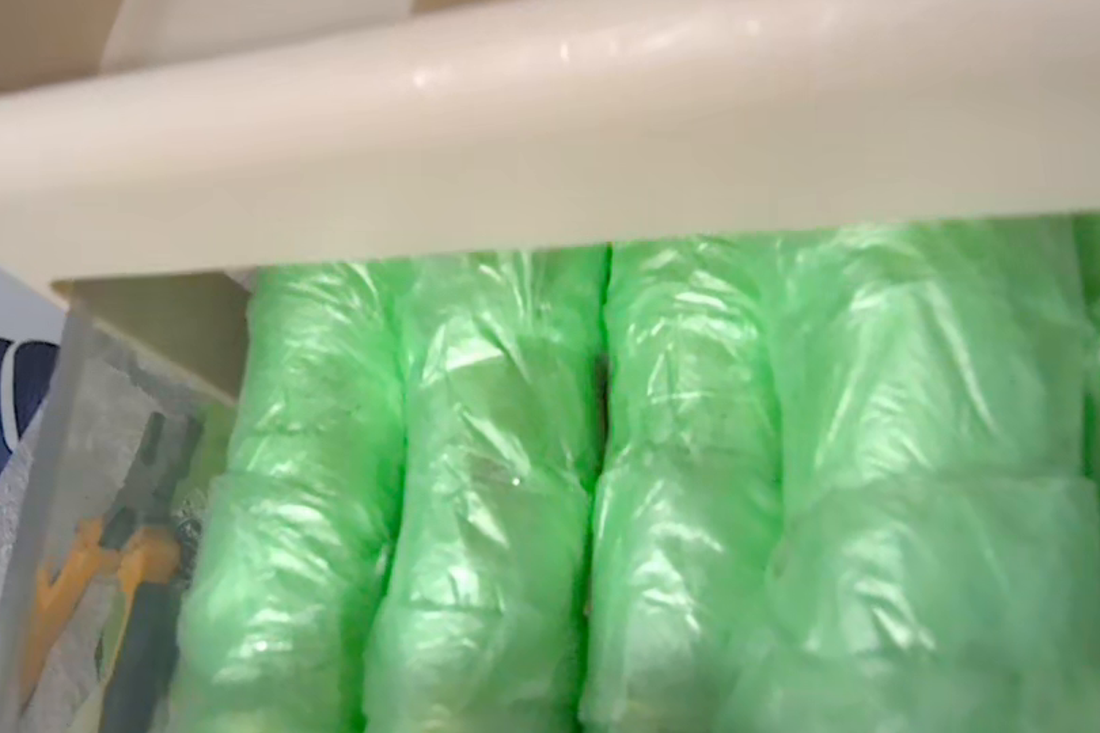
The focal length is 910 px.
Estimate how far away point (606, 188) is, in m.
0.108
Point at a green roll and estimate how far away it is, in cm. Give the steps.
Position in the image: (500, 326)
Edge pixels: (403, 518), (587, 533)
Apparent span = √((587 - 403)² + (533 - 518)²) = 185 px
True span ≈ 2.5 cm
Depth = focal length · true span / apparent span = 910 · 2.5 / 185 = 12.3 cm
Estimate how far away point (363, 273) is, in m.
0.133
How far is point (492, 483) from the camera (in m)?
0.121
